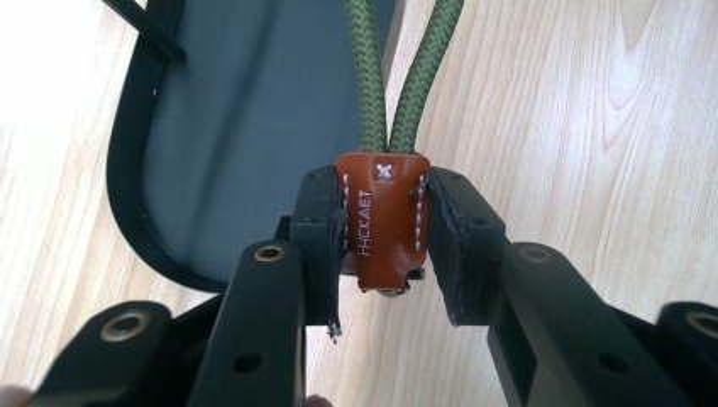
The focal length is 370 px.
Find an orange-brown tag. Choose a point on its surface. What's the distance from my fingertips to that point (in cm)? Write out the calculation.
Where the fingertips would meet: pixel (375, 187), depth ≈ 10.8 cm
Orange-brown tag: pixel (381, 178), depth ≈ 9.4 cm
Forward = object depth − fingertip depth = 9.4 − 10.8 = -1.4 cm
Right of the fingertips ≈ 0.1 cm
Down from the fingertips ≈ -0.2 cm
Distance = √(forward² + right² + down²) = √((-1.4)² + 0.1² + (-0.2)²) = 1.4 cm
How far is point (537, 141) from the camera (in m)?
0.256
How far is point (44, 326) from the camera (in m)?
0.258
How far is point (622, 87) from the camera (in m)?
0.256
